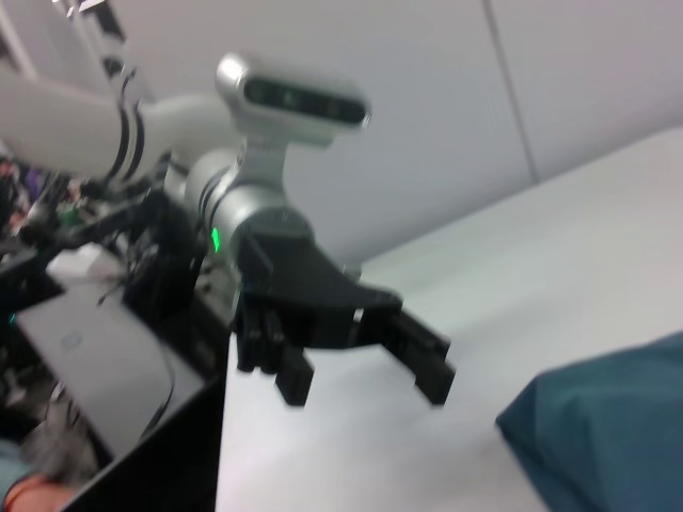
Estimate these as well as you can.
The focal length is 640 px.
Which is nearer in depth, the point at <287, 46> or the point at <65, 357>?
The point at <287, 46>.
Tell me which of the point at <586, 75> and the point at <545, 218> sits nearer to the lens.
The point at <545, 218>.
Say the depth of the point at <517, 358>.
18.6 inches.
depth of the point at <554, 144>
33.5 inches.
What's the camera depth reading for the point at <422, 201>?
33.6 inches.
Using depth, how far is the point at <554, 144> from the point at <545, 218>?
7.3 inches.
